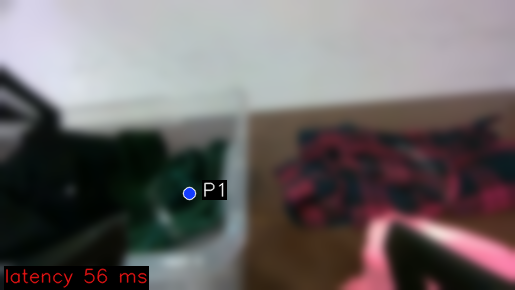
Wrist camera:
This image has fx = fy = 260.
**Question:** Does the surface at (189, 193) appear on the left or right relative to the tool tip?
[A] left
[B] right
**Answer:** [A] left

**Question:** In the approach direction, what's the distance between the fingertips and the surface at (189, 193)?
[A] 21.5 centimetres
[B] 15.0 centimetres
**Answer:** [B] 15.0 centimetres

